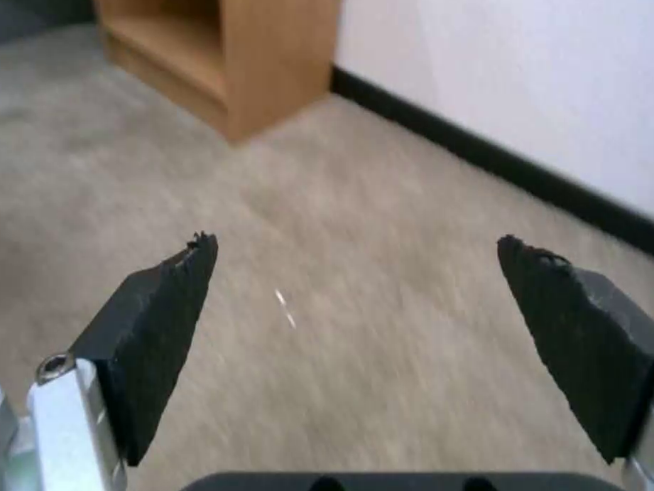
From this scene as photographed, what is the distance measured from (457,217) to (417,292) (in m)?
0.177

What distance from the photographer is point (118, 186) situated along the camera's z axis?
1.644ft

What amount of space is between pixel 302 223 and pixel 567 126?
477mm

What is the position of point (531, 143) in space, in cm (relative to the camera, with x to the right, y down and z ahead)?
(37.9, -14.1, 63.4)

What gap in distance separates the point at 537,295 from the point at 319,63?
72.7cm

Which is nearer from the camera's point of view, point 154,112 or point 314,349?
point 314,349

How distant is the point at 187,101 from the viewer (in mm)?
664

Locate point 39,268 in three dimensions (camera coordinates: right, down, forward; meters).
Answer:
(-0.325, 0.020, 0.392)

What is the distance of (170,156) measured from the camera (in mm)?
565

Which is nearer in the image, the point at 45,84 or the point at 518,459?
the point at 518,459

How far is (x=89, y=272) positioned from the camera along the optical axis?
39.9 cm

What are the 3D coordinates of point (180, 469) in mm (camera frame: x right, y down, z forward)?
(-121, 139, 286)

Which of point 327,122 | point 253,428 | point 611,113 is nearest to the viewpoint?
point 253,428

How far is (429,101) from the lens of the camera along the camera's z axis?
0.718 meters

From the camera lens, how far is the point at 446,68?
0.672m

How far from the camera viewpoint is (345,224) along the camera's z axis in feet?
1.713

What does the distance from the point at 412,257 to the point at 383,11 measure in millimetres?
423

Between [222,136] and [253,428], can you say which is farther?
[222,136]

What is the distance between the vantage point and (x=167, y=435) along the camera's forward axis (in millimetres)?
301

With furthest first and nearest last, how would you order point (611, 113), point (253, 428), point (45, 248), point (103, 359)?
point (611, 113) → point (45, 248) → point (253, 428) → point (103, 359)

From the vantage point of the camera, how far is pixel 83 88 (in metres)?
0.666

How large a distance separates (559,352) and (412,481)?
0.070 m

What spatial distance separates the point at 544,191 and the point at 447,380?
16.94 inches
